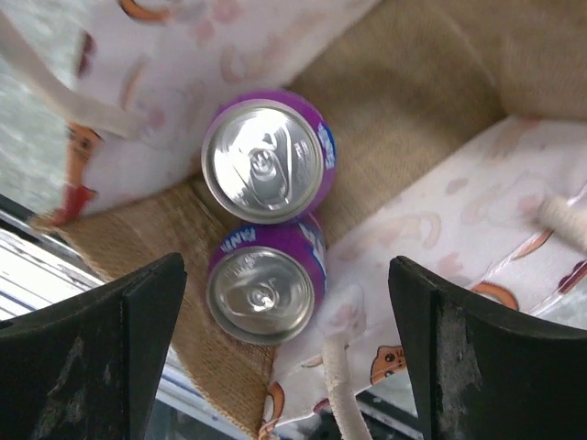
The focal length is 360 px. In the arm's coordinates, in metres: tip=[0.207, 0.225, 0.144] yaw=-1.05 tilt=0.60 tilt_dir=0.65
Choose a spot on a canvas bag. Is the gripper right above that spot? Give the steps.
Canvas bag: at (428, 87)
Where the gripper would land: (301, 228)
Error right in the image ~ 0.080 m
Error up in the image ~ 0.075 m
Image right, in the arm's axes = (cos(yaw), sin(yaw)) = (cos(-1.05), sin(-1.05)) = (0.498, -0.867)
Image up, in the arm's axes = (-sin(yaw), cos(yaw)) = (0.867, 0.498)
Move = error right * image right + error up * image up = 0.080 * (0.498, -0.867) + 0.075 * (0.867, 0.498) = (0.105, -0.032) m
Goal = tip + move = (0.207, 0.225) + (0.105, -0.032) = (0.312, 0.193) m
Distance to move = sqrt(0.105**2 + (-0.032)**2) = 0.110 m
Lined up (within 0.02 m)? 0.110 >= 0.02, so no
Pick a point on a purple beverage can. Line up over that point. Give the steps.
Purple beverage can: at (268, 148)
Where the gripper would land: (301, 228)
Error right in the image ~ -0.013 m
Error up in the image ~ 0.042 m
Image right, in the arm's axes = (cos(yaw), sin(yaw)) = (cos(-1.05), sin(-1.05)) = (0.498, -0.867)
Image up, in the arm's axes = (-sin(yaw), cos(yaw)) = (0.867, 0.498)
Move = error right * image right + error up * image up = -0.013 * (0.498, -0.867) + 0.042 * (0.867, 0.498) = (0.030, 0.032) m
Goal = tip + move = (0.207, 0.225) + (0.030, 0.032) = (0.237, 0.257) m
Distance to move = sqrt(0.030**2 + 0.032**2) = 0.044 m
Lined up before moving (within 0.02 m)? 0.044 >= 0.02, so no
